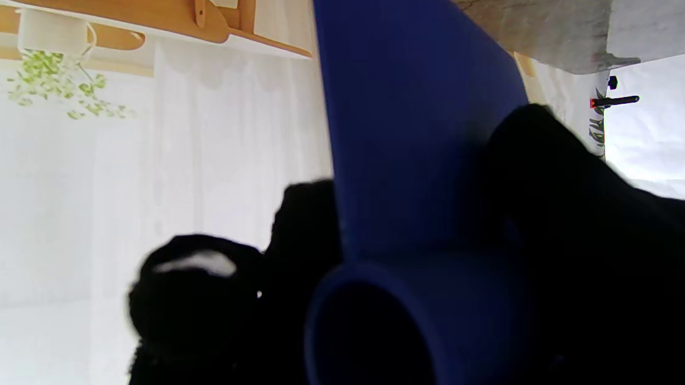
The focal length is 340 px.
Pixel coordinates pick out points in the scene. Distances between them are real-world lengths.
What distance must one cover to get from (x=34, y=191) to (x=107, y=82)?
9.9 cm

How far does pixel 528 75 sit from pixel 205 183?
2.097 feet

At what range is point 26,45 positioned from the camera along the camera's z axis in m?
0.246

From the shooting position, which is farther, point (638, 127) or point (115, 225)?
point (638, 127)

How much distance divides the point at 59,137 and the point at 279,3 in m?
0.259

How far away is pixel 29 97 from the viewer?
0.241 meters

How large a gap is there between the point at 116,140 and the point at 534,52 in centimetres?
70.4

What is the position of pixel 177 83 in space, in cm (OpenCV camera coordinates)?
(-14.7, -9.7, 29.6)

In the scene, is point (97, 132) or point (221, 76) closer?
point (97, 132)

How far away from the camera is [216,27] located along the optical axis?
32.7 cm

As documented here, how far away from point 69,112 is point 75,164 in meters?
0.042

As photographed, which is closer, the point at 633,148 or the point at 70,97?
the point at 70,97

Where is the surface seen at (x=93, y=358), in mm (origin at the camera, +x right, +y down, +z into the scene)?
(-172, 115, 231)

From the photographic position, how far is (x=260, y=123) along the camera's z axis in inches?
12.98

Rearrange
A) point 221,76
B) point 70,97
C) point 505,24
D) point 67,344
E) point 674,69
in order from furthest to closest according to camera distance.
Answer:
point 674,69 > point 505,24 > point 221,76 > point 70,97 > point 67,344

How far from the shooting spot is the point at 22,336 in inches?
8.47

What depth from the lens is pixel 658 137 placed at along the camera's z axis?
1.271m

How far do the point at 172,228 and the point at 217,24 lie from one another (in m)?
0.205

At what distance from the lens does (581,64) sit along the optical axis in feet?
2.272

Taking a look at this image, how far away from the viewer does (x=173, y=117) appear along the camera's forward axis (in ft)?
0.947

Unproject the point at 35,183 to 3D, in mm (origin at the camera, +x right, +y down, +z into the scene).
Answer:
(-216, -7, 233)

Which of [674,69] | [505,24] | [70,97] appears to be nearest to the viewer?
[70,97]

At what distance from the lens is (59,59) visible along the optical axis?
255 millimetres
